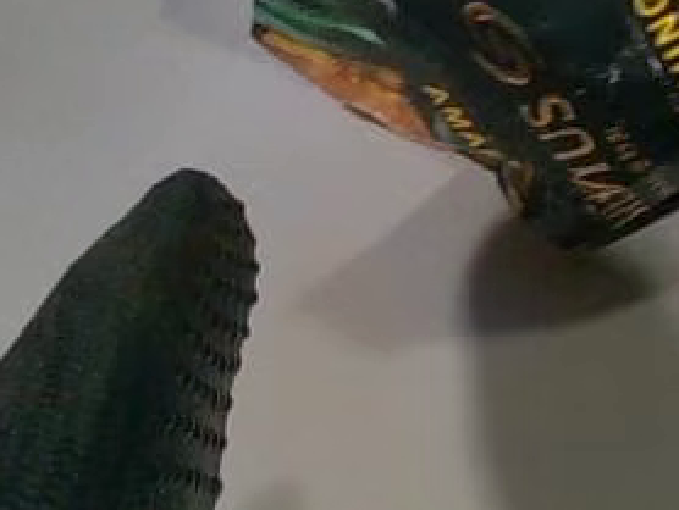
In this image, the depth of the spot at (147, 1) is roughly 25.4 cm.
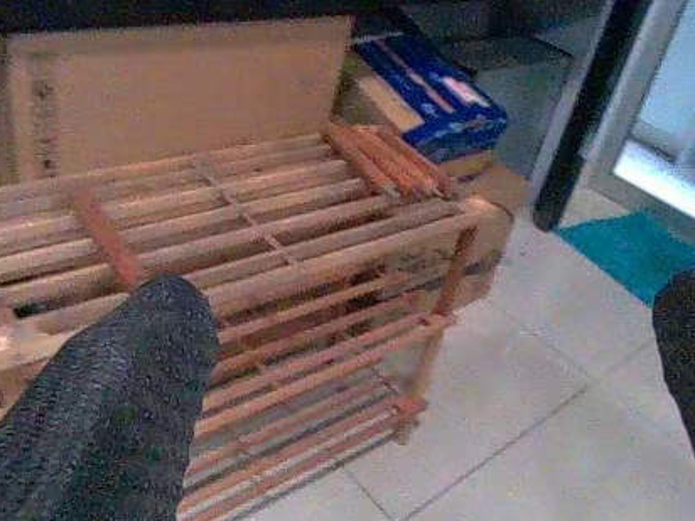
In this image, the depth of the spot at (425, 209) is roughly 82.9 cm.
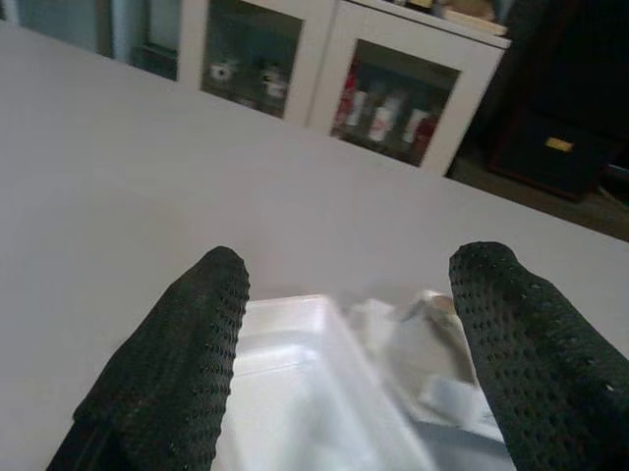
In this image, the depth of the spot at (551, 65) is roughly 81.5 cm.
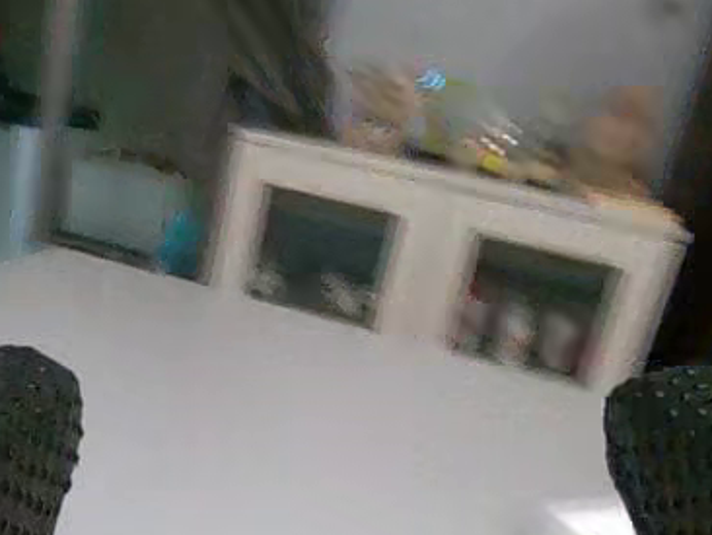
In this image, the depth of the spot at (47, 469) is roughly 8.7 cm.
